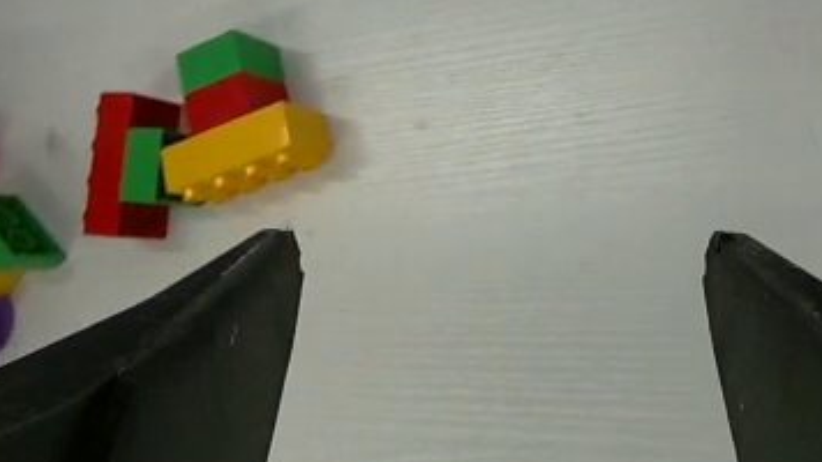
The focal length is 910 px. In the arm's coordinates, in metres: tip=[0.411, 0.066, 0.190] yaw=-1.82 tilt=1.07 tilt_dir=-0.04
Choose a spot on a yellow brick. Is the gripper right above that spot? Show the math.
Yellow brick: at (282, 139)
Spot straight below the gripper: (698, 268)
Gap right in the picture ≈ -0.155 m
Gap up in the picture ≈ 0.051 m
Picture right, in the arm's axes = (cos(yaw), sin(yaw)) = (cos(-1.82), sin(-1.82)) = (-0.247, -0.969)
Picture up, in the arm's axes = (-sin(yaw), cos(yaw)) = (0.969, -0.247)
Move = gap right · picture right + gap up · picture up = -0.155 · (-0.247, -0.969) + 0.051 · (0.969, -0.247) = (0.088, 0.138) m
Target = tip + move = (0.411, 0.066) + (0.088, 0.138) = (0.499, 0.204) m
Distance to move = √(0.088² + 0.138²) = 0.164 m
Lined up (within 0.02 m)? 0.164 ≥ 0.02, so no
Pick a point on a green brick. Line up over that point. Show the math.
Green brick: at (232, 51)
Spot straight below the gripper: (698, 268)
Gap right in the picture ≈ -0.182 m
Gap up in the picture ≈ 0.090 m
Picture right, in the arm's axes = (cos(yaw), sin(yaw)) = (cos(-1.82), sin(-1.82)) = (-0.247, -0.969)
Picture up, in the arm's axes = (-sin(yaw), cos(yaw)) = (0.969, -0.247)
Move = gap right · picture right + gap up · picture up = -0.182 · (-0.247, -0.969) + 0.090 · (0.969, -0.247) = (0.132, 0.154) m
Target = tip + move = (0.411, 0.066) + (0.132, 0.154) = (0.543, 0.220) m
Distance to move = √(0.132² + 0.154²) = 0.203 m
Already lined up (within 0.02 m)? 0.203 ≥ 0.02, so no
